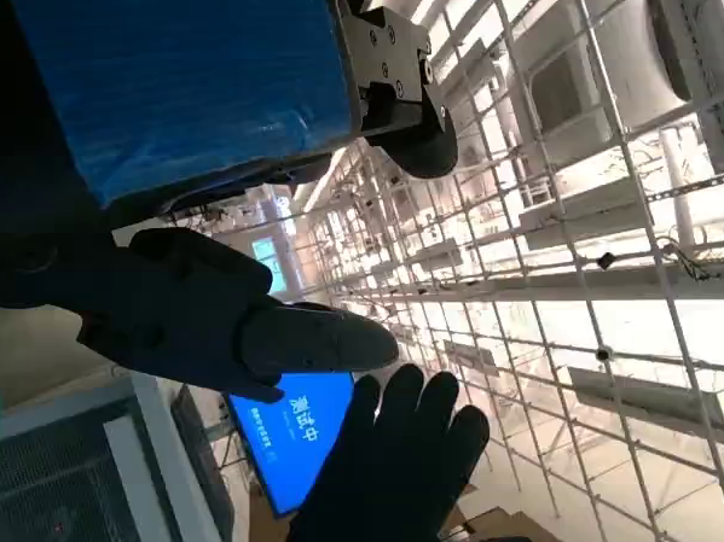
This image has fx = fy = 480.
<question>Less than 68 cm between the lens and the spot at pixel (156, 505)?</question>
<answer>no</answer>
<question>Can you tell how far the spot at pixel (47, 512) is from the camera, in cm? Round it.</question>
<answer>about 103 cm</answer>
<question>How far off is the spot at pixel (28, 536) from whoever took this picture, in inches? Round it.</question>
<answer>about 40 in</answer>
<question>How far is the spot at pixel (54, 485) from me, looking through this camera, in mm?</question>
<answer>about 1029 mm</answer>
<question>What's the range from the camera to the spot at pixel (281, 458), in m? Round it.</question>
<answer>about 1.22 m</answer>
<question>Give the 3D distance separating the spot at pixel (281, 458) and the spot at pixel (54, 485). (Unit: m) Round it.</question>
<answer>about 0.50 m</answer>
